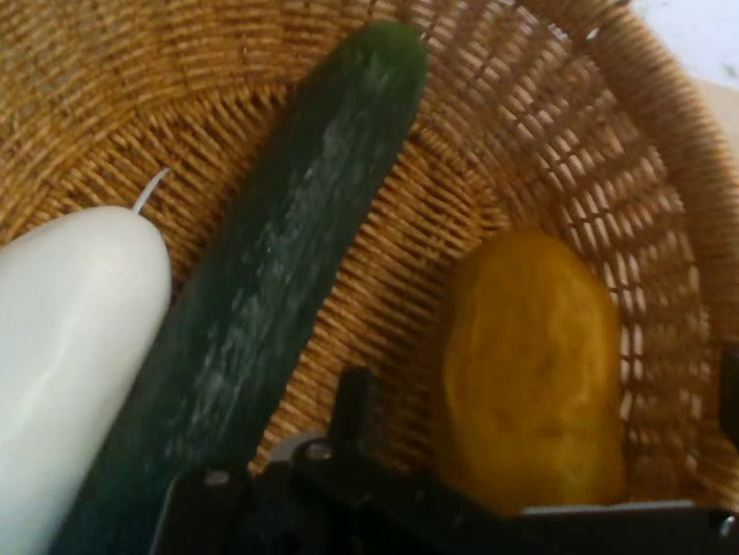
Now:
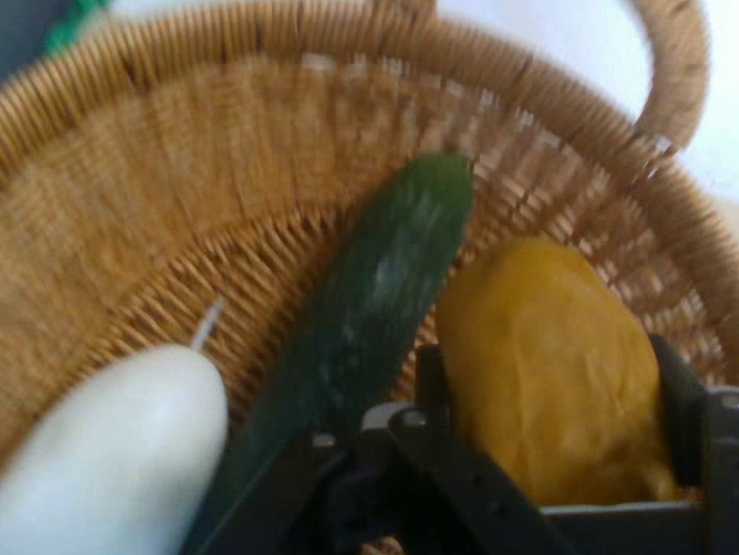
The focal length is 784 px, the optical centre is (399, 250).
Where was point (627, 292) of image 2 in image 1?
[588, 158]
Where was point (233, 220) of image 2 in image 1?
[177, 93]
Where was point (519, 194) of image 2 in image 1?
[477, 65]
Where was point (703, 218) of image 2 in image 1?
[659, 65]
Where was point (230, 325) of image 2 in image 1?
[176, 198]
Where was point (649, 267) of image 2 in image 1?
[609, 128]
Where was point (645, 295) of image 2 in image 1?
[607, 158]
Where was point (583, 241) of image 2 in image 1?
[543, 111]
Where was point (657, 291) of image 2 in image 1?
[618, 152]
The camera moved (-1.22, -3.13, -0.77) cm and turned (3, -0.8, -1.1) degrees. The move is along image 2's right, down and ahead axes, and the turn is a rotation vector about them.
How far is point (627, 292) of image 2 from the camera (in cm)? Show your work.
Same point in image 1: (588, 158)
Lens distortion: small
With the camera's turn undone = (588, 158) rotated by (-3, 0.8, 1.1) degrees = (600, 203)
Parallax in y = 203 − 292 = -89 px
Pixels from centre = 203 − 250 = -47 px
Depth = (focal length × move down − pixels from centre × move ahead) ÷ parallax = (784 × (-3.13) − (-47) × (-0.77)) ÷ (-89) = (-2453.92 − 36.19) ÷ (-89) = -2490.11 ÷ (-89) = 28.0 cm
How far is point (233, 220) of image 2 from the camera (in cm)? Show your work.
Same point in image 1: (177, 93)
Lens distortion: small
With the camera's turn undone = (177, 93) rotated by (-3, 0.8, 1.1) degrees = (193, 132)
Parallax in y = 132 − 220 = -88 px
Pixels from centre = 132 − 250 = -118 px
Depth = (focal length × move down − pixels from centre × move ahead) ÷ parallax = (784 × (-3.13) − (-118) × (-0.77)) ÷ (-88) = (-2453.92 − 90.86) ÷ (-88) = -2544.78 ÷ (-88) = 28.9 cm
